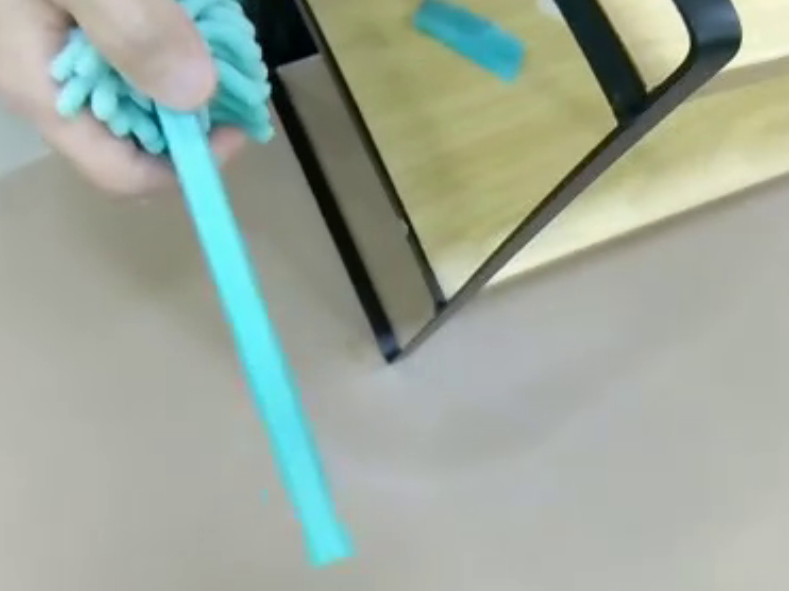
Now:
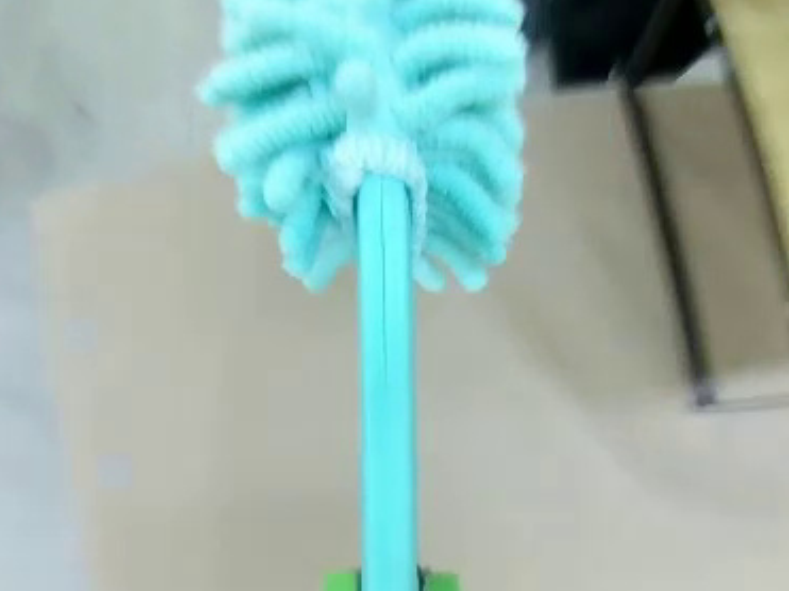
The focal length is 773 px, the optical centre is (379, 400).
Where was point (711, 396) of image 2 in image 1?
[396, 346]
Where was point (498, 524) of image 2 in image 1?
[216, 520]
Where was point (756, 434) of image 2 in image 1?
[457, 376]
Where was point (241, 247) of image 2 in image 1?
out of view
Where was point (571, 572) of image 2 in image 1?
[300, 553]
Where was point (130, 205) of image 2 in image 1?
out of view
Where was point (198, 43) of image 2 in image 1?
out of view
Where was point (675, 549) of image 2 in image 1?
[400, 507]
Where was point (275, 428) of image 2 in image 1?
out of view
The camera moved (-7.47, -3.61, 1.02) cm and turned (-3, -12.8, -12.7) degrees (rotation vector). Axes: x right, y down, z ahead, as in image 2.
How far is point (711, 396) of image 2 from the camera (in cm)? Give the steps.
Match in image 1: (396, 346)
Lens distortion: too large to triangulate
Estimated depth: about 42.8 cm
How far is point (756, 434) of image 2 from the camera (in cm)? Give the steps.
Match in image 1: (457, 376)
Lens distortion: too large to triangulate
Estimated depth: about 42.5 cm
